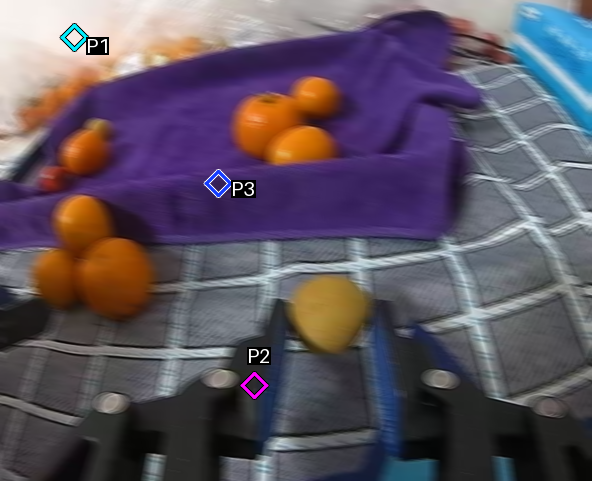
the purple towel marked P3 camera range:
6.5 in.
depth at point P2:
3.1 in.
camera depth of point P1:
16.8 in.
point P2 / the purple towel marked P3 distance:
4.2 in.
